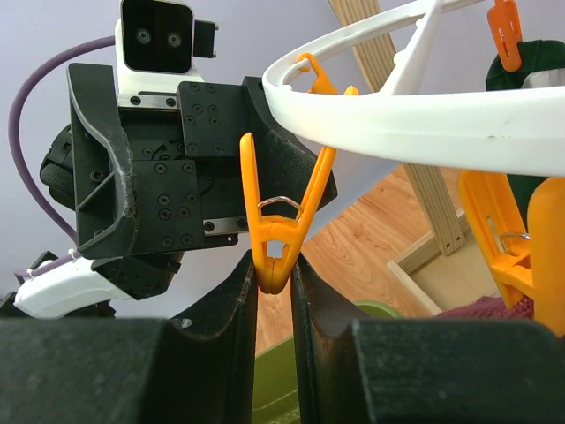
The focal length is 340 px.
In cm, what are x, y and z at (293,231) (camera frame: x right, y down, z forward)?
(0.5, 0.8, 12.2)

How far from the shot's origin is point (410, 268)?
0.636 m

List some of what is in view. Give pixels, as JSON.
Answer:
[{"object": "ring", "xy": [494, 124]}]

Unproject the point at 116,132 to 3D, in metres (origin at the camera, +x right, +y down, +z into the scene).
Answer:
(-0.069, -0.033, 0.145)

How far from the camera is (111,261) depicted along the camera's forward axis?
1.034 ft

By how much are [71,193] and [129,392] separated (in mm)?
279

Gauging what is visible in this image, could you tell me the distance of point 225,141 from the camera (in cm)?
20.8

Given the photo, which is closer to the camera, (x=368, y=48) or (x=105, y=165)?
(x=105, y=165)

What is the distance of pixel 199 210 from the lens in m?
0.195

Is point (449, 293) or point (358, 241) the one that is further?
point (358, 241)

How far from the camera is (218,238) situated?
206mm

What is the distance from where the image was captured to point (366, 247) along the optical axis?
0.760 m

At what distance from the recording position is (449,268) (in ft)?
1.986

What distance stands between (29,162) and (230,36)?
490mm

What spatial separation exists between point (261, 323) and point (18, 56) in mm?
726

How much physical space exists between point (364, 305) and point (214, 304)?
412mm

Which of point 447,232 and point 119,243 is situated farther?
point 447,232

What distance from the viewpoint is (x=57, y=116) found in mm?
675
